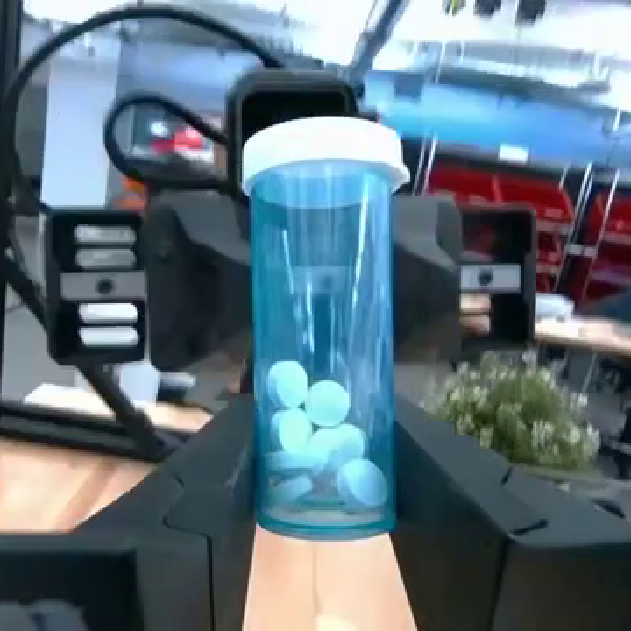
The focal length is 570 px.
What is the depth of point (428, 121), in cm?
406.1
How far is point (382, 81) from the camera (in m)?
4.026
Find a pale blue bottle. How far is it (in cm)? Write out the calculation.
Pixel: (323, 163)
Opposite edges: (325, 118), (325, 538)
Apparent span = 538 - 118 = 420 px
Actual span ≈ 6.2 cm
Distance = focal length * actual span / apparent span = 570 * 6.2 / 420 = 8.4 cm
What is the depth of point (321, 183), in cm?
8.1
